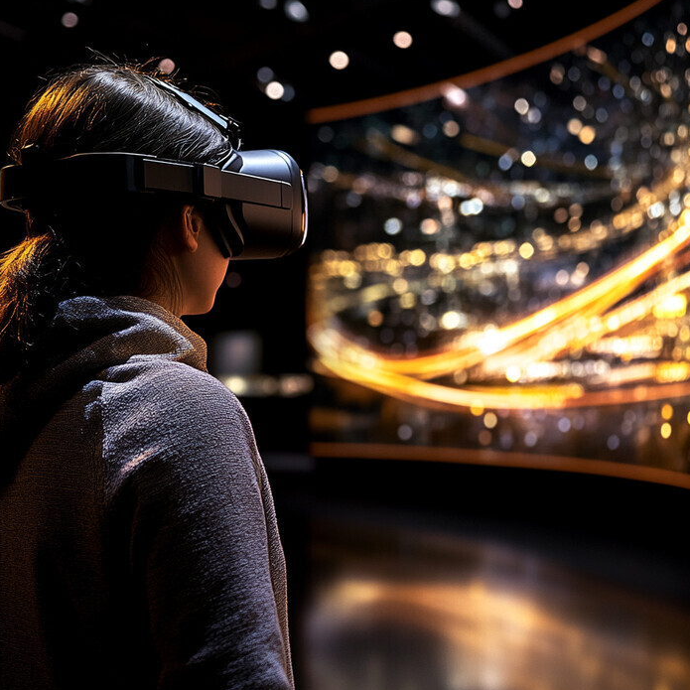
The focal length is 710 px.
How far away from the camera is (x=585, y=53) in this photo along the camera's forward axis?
494 centimetres

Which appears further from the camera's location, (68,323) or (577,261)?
(577,261)

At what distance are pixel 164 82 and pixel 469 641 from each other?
8.91ft

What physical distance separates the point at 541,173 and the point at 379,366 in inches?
84.8

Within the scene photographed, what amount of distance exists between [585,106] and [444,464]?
298 centimetres

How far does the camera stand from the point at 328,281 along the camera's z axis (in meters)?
6.65

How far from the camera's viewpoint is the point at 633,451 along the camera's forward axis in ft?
14.9

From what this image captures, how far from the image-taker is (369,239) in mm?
6369

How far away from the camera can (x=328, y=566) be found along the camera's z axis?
392cm

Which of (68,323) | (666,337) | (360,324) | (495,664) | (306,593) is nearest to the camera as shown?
(68,323)

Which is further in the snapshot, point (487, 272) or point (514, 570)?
point (487, 272)

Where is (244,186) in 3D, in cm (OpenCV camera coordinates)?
(-10, -15, 69)

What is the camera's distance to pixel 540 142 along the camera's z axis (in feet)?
17.2

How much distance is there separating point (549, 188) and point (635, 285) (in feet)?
3.71

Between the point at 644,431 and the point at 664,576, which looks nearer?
the point at 664,576

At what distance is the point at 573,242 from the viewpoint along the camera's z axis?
510cm

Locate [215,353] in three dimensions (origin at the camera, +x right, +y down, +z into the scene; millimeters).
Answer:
(-1377, 95, 7578)

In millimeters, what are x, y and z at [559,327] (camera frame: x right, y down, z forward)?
(1573, -131, 5132)

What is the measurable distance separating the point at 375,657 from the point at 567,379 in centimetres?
290

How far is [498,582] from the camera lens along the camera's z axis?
144 inches

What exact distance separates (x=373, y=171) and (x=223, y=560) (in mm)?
6080

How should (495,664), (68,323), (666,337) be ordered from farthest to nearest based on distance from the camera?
1. (666,337)
2. (495,664)
3. (68,323)

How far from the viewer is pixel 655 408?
4277mm
